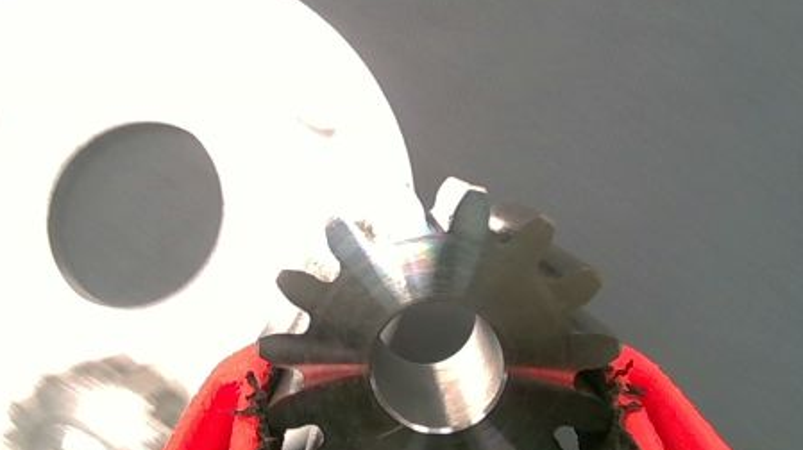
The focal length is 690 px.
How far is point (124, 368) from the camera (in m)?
0.168
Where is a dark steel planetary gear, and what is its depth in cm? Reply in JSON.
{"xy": [435, 427], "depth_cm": 8.0}
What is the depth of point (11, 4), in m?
0.176
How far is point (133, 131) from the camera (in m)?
0.178
